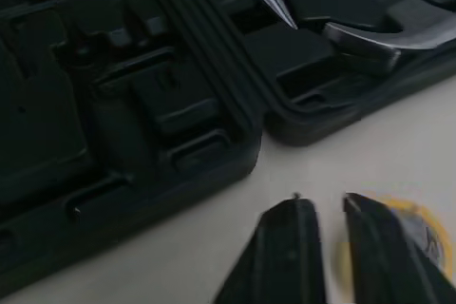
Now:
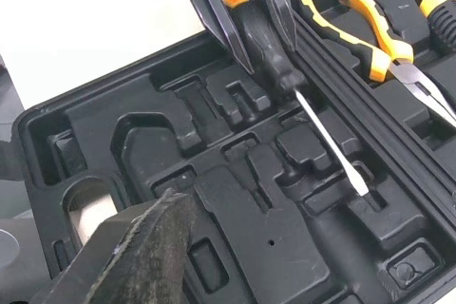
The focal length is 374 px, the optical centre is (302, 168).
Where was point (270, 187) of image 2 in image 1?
[42, 56]
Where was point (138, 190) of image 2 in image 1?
out of view
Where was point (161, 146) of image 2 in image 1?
out of view
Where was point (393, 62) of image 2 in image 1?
out of view
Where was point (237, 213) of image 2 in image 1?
out of view
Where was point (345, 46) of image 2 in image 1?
out of view
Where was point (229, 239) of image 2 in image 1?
out of view
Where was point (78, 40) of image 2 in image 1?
out of view
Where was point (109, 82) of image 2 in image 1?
out of view
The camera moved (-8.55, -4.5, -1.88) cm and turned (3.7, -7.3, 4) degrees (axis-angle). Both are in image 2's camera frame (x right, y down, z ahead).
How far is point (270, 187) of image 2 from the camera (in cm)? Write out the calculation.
Match in image 1: (42, 56)
Lens distortion: too large to triangulate
Depth by eye ≈ 21.5 cm
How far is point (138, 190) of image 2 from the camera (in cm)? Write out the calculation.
Match in image 1: out of view, so can't triangulate
Depth by eye ≈ 22.3 cm
